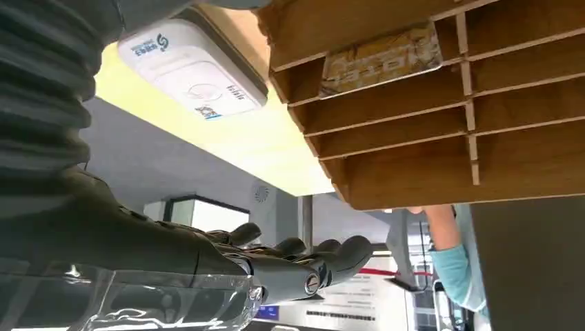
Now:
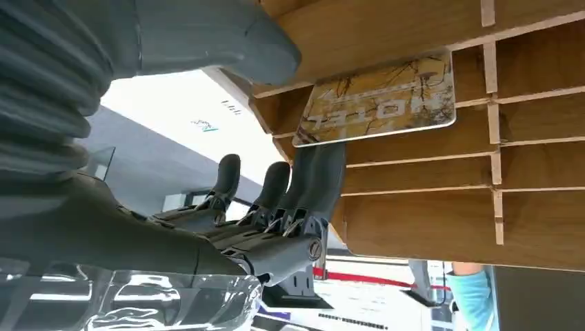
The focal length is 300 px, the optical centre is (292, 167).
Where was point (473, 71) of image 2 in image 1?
[448, 38]
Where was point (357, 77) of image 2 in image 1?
[362, 46]
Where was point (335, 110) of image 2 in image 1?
[349, 70]
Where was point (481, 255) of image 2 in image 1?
[461, 196]
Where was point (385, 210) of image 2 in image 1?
[380, 171]
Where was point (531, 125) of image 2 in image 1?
[494, 78]
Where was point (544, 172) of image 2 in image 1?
[506, 116]
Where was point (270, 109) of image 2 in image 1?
[285, 82]
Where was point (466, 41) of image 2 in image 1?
[443, 12]
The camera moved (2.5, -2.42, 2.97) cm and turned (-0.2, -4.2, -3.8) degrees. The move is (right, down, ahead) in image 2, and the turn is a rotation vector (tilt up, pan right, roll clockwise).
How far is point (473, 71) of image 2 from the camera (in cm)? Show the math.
In image 1: (448, 38)
Lens distortion: small
With the camera's turn undone = (448, 38) rotated by (0.2, 4.2, 3.8) degrees = (486, 43)
Shift in y = 43 − 71 = -28 px
Pixels from centre = 43 − 167 = -124 px
Depth = (focal length × move down − pixels from centre × move ahead) ÷ shift = (300 × (-2.42) − (-124) × 2.97) ÷ (-28) = (-726 − (-368.28)) ÷ (-28) = -357.72 ÷ (-28) = 12.8 cm
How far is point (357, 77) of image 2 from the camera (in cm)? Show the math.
In image 1: (362, 46)
Lens distortion: small
With the camera's turn undone = (362, 46) rotated by (0.2, 4.2, 3.8) degrees = (394, 48)
Shift in x = 394 − 357 = 37 px
Pixels from centre = 394 − 292 = 102 px
Depth = (focal length × move right − pixels from centre × move ahead) ÷ shift = (300 × 2.5 − 102 × 2.97) ÷ 37 = (750 − 302.94) ÷ 37 = 447.06 ÷ 37 = 12.1 cm
